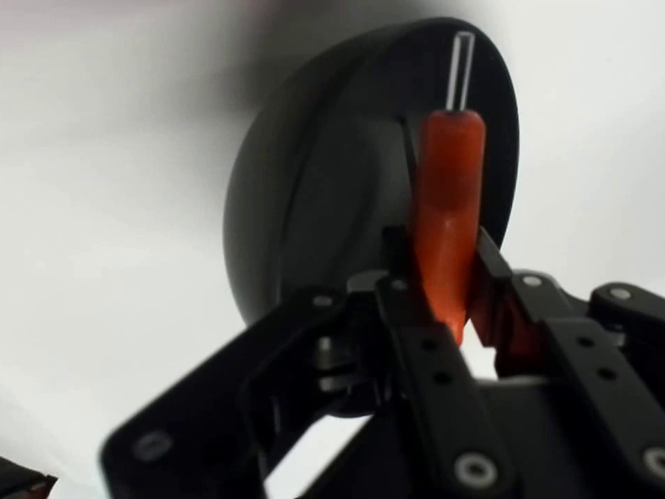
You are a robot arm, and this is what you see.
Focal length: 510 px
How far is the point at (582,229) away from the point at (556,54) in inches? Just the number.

5.7

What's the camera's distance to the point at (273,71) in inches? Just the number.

8.8

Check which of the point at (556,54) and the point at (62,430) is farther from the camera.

point at (62,430)

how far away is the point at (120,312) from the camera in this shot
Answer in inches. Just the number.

11.4

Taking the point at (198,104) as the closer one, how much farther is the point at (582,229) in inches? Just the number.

5.2

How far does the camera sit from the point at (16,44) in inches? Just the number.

7.7

